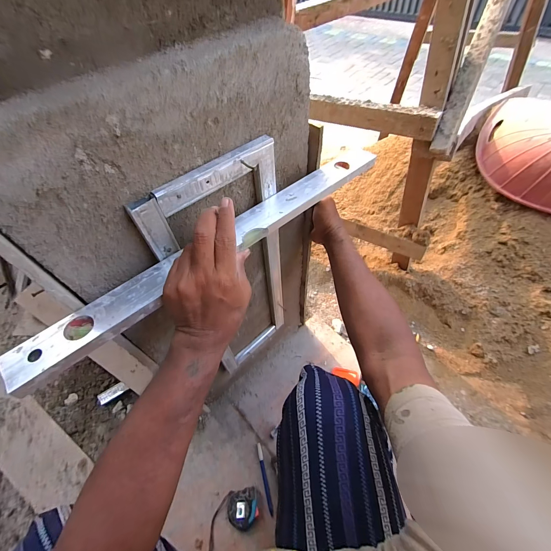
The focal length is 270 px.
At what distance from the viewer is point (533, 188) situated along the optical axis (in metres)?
0.811

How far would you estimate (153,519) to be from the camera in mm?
279

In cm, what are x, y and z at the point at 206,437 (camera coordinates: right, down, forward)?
(-19.1, 44.4, 75.0)

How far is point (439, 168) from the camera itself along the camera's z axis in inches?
38.91

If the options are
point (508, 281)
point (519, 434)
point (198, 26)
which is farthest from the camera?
point (508, 281)

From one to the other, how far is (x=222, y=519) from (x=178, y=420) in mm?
553

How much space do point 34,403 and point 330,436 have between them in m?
0.823

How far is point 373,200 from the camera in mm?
1099

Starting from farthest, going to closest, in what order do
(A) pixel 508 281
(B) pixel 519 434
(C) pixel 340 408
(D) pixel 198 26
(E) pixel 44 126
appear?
(A) pixel 508 281 → (B) pixel 519 434 → (C) pixel 340 408 → (D) pixel 198 26 → (E) pixel 44 126

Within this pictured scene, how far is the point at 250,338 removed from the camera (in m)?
0.722

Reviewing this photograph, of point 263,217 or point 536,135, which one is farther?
point 536,135

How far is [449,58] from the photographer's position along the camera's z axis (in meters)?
0.551

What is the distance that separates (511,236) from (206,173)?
0.965 m

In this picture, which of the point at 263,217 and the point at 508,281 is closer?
the point at 263,217

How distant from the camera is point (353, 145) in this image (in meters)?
1.961

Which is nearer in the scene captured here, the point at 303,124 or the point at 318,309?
the point at 303,124

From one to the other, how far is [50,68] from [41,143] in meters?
0.066

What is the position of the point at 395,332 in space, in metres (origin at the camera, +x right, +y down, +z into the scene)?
(0.180, 0.085, 0.412)

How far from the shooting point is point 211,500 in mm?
673

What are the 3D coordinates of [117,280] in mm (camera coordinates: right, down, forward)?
(-195, 6, 338)

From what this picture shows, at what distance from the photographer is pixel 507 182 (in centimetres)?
84.9

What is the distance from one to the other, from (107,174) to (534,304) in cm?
110.0

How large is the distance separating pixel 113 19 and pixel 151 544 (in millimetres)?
503
